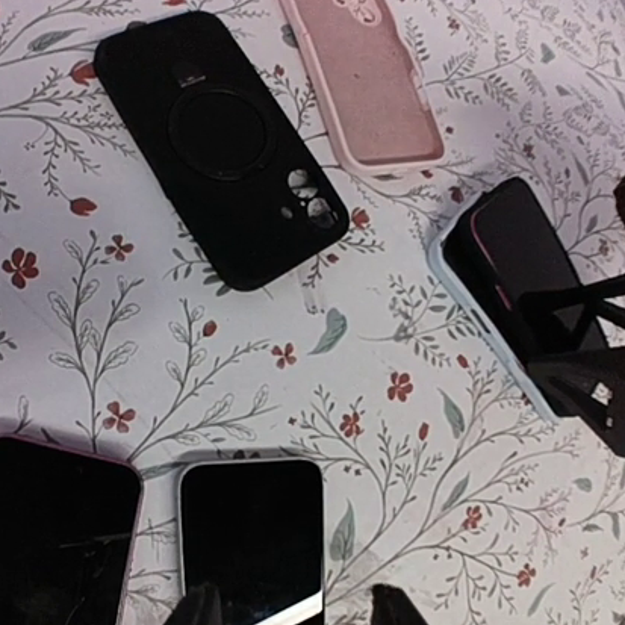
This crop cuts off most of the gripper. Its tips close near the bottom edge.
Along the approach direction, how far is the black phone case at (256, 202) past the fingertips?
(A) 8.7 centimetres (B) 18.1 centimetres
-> B
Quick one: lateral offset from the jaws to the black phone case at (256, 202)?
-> 1.9 centimetres left.
